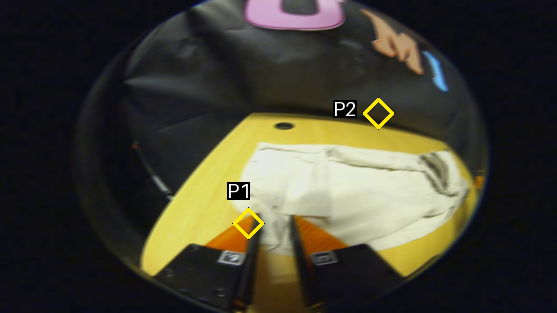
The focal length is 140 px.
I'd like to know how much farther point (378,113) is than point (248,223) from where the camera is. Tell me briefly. Point (378,113) is farther by 26.8cm.
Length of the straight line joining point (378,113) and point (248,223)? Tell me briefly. ~54.1cm
